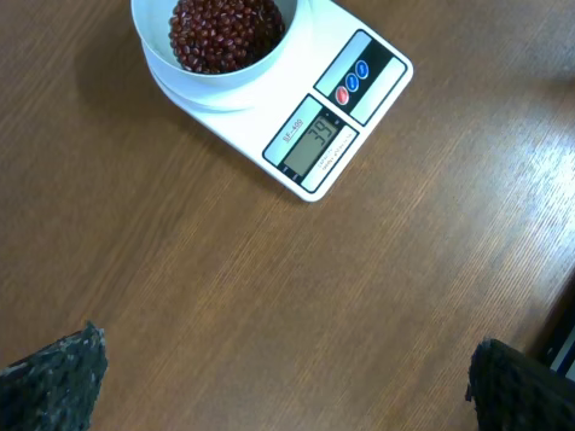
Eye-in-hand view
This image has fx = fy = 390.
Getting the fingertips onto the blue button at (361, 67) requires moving 6cm right, 4cm up and 29cm forward.
